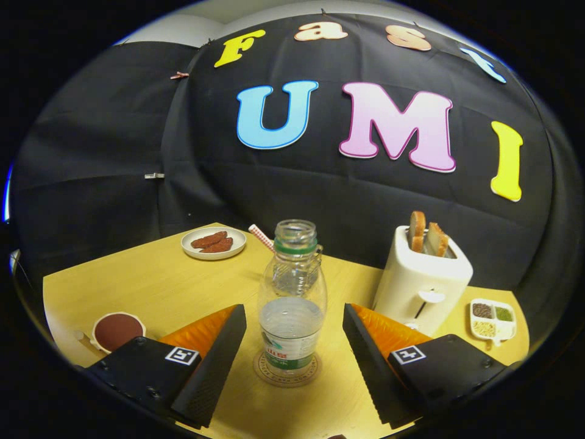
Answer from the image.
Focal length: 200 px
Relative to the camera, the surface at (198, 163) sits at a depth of 83.9 centimeters.
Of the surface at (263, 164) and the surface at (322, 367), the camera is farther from the surface at (263, 164).
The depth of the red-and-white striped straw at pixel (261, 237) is 32.1 centimeters.
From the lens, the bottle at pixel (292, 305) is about 13.0 centimeters away.
